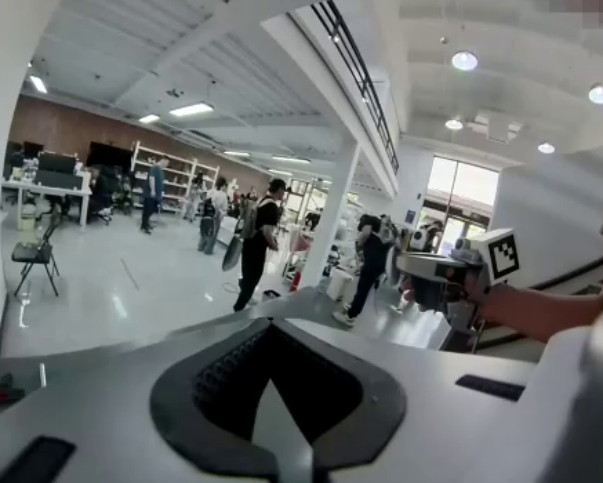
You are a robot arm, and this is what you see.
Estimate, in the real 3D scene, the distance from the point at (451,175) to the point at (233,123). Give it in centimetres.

Roughly 760cm.

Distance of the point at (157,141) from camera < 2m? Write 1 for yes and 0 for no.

0

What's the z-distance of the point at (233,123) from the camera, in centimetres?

Roughly 382cm.

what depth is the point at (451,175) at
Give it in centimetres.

Roughly 679cm.

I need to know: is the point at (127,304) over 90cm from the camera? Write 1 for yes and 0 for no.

1

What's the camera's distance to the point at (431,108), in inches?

Roughly 235in.

